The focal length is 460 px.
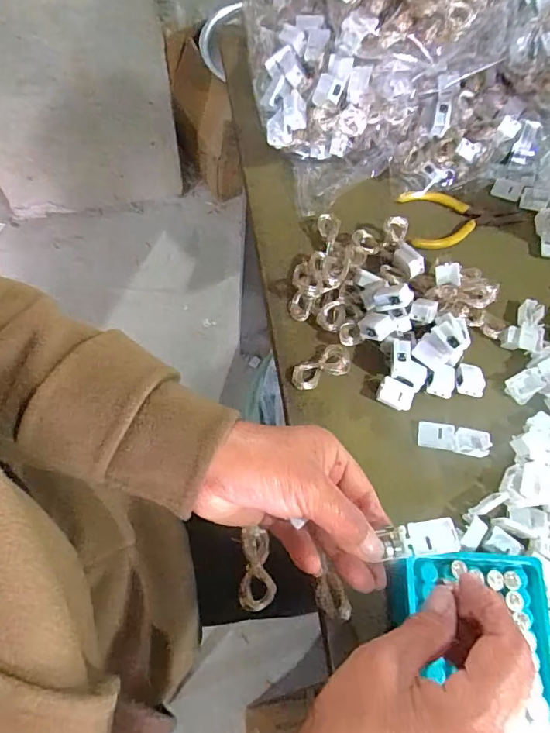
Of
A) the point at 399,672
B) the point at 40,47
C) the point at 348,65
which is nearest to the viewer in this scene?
the point at 399,672

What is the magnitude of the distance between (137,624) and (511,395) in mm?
347

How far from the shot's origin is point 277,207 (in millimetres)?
433

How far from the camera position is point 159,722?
1.093ft

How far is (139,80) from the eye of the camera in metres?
0.933

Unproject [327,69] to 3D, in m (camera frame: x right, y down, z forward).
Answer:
(0.044, -0.249, 0.386)

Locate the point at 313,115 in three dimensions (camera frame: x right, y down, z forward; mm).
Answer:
(33, -213, 391)

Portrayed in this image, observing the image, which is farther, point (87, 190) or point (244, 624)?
point (87, 190)

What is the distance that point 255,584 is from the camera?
0.309 m

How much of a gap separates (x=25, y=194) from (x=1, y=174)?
0.068m

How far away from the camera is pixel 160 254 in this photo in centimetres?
122.2

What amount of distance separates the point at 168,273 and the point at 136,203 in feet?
0.731

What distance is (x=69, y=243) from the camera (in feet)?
3.916

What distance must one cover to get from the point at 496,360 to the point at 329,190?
0.217 m

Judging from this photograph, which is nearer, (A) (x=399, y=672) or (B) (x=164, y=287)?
(A) (x=399, y=672)

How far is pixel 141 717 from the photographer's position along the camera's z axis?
31.1cm

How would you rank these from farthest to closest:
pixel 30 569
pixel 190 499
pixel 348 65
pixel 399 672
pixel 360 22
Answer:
pixel 348 65 → pixel 360 22 → pixel 190 499 → pixel 399 672 → pixel 30 569

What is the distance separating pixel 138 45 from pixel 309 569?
1002 mm

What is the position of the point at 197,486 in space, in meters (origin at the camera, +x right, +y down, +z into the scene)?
(-0.042, 0.066, 0.250)

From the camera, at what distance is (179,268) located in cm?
121.7

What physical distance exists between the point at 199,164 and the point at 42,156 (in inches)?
15.77

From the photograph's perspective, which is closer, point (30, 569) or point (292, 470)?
point (30, 569)

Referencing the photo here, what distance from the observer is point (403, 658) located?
22.0 cm
